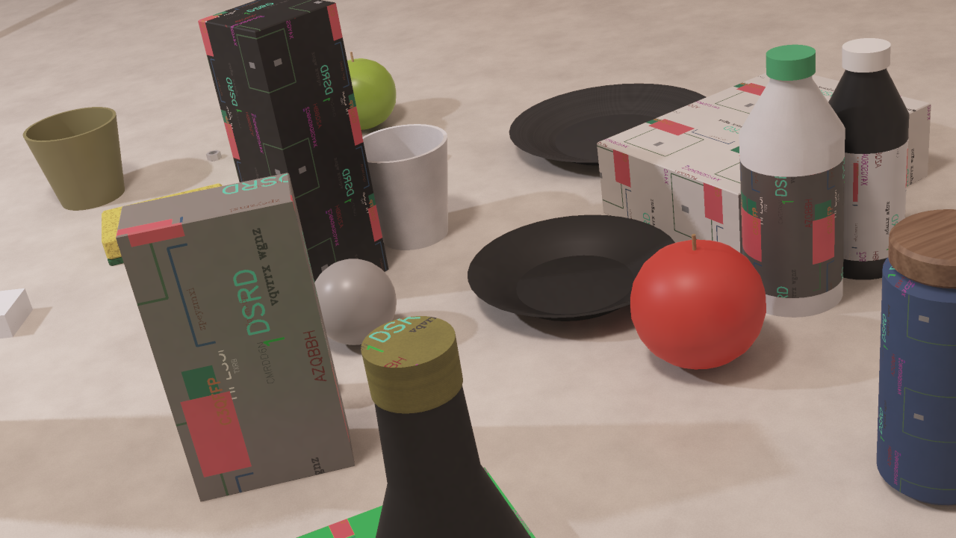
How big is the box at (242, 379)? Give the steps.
Physical size: about 18.2 cm
Endpoints: (198, 190), (268, 486)
Size in pixels = sqrt((268 - 198)^2 + (486 - 190)^2) = 304 px
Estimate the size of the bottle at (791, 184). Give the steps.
Physical size: about 17.9 cm
Endpoints: (791, 45), (791, 317)
Size in pixels = 317 - 45 = 272 px
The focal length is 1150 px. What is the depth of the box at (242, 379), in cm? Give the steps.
Depth = focal length * physical size / size in pixels = 1150 * 18.2 / 304 = 68.8 cm
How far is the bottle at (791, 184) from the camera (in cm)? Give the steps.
Depth = focal length * physical size / size in pixels = 1150 * 17.9 / 272 = 75.7 cm
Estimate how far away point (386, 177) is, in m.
0.894
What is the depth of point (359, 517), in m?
0.601
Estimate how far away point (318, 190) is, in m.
0.839
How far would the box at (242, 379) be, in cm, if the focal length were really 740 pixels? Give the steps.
Depth = focal length * physical size / size in pixels = 740 * 18.2 / 304 = 44.3 cm
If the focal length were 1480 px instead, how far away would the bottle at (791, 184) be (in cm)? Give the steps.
Depth = focal length * physical size / size in pixels = 1480 * 17.9 / 272 = 97.4 cm
